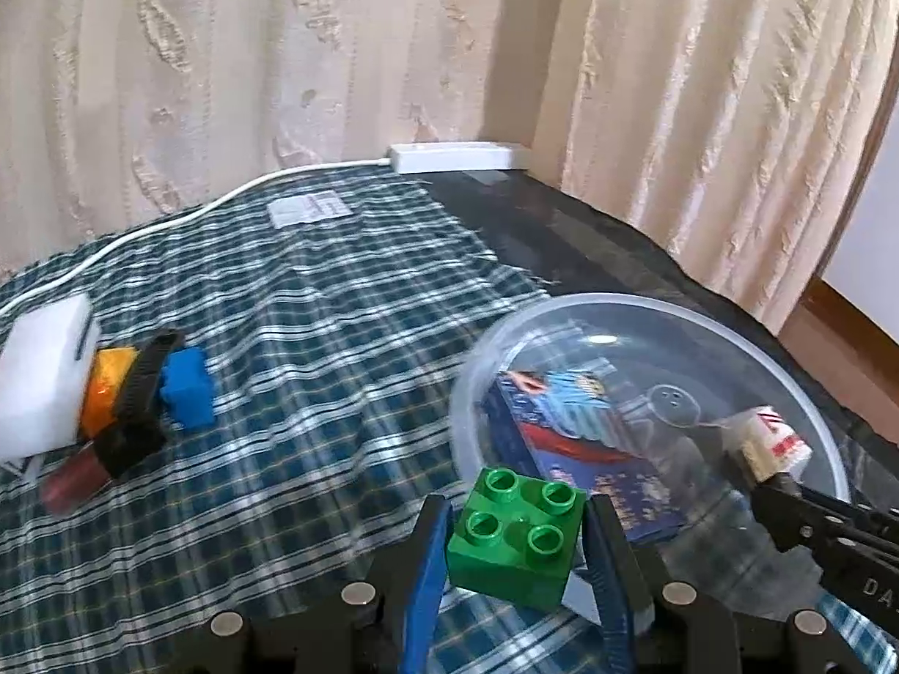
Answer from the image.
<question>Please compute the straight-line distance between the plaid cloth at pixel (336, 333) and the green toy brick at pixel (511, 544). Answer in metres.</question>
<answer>0.219 metres.</answer>
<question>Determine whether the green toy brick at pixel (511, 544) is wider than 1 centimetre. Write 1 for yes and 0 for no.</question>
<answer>1</answer>
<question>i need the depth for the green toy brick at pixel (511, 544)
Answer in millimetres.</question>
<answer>107 millimetres.</answer>
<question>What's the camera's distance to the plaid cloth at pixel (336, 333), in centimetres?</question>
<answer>27.7 centimetres.</answer>
